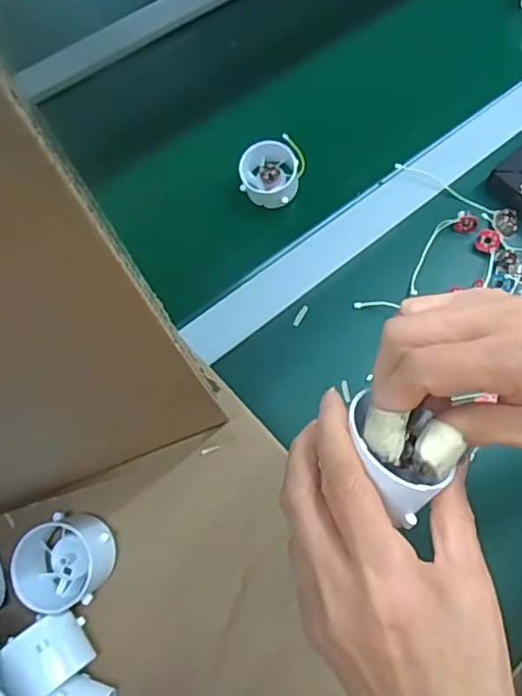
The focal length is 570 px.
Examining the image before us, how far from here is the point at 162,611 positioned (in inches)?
14.84

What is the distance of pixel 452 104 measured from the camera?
0.666m

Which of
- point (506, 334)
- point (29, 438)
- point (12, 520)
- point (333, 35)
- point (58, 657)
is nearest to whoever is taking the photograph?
point (506, 334)

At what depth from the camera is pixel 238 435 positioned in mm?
395

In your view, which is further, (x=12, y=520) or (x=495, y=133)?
(x=495, y=133)

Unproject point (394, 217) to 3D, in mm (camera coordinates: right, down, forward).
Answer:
(124, -121, 507)

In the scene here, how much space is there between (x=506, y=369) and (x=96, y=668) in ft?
1.025

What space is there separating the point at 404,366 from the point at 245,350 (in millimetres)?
249

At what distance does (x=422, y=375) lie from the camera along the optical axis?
20.6 cm

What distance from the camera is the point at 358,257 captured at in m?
0.492

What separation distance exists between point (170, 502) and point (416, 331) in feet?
0.771

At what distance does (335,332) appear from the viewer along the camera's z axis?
0.469 meters

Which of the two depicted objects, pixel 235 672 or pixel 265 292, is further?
pixel 265 292

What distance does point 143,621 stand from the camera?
0.376 m

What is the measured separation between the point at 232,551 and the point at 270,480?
51 millimetres

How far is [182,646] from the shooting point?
372mm

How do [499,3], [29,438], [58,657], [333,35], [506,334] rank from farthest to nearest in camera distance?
[333,35] → [29,438] → [499,3] → [58,657] → [506,334]

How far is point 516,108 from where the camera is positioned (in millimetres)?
622

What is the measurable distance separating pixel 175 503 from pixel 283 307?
17.8 cm

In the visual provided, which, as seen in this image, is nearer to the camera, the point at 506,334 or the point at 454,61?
the point at 506,334

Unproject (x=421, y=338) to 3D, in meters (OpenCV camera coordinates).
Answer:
(0.063, -0.004, 0.218)

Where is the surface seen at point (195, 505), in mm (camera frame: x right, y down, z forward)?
(-43, 103, 388)
